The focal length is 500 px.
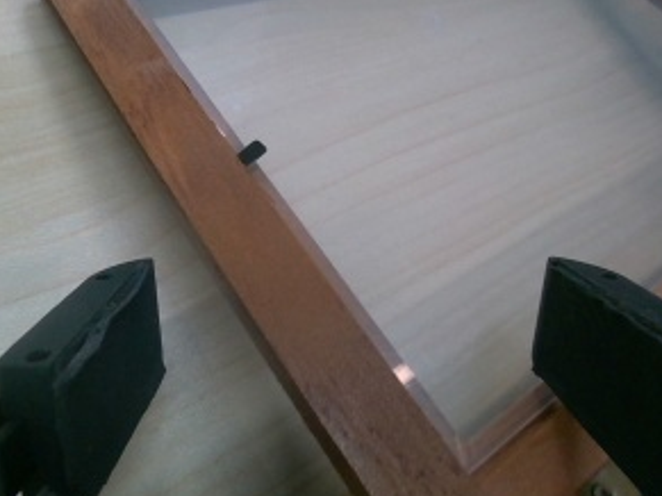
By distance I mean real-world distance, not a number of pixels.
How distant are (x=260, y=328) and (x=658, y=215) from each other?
7.74 inches

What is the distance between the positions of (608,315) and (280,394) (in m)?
0.077

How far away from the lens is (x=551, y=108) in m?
0.215

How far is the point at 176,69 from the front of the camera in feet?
0.347

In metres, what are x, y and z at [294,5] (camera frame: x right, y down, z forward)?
(-0.014, -0.090, 0.185)

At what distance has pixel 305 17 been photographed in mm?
185

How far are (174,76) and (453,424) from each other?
112mm

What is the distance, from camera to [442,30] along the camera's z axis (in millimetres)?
210

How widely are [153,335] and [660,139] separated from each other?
24.3 cm

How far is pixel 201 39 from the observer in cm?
16.2

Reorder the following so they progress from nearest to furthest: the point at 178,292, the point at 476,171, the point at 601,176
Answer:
the point at 178,292, the point at 476,171, the point at 601,176

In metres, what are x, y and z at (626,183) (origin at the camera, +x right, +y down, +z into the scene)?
(0.122, -0.027, 0.213)

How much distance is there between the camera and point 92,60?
0.103m

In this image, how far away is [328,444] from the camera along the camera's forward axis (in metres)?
0.078

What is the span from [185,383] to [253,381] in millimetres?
17

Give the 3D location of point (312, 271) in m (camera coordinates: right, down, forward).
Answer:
(-0.003, 0.004, 0.089)

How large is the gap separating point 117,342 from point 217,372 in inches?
1.99

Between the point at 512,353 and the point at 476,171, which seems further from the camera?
the point at 476,171

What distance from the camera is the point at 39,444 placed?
0.194 ft

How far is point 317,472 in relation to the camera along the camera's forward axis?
12.1 cm

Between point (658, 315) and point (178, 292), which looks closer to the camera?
point (658, 315)

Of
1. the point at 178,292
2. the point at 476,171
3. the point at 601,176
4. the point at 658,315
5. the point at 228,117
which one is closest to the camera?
the point at 658,315

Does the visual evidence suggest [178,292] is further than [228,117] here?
No
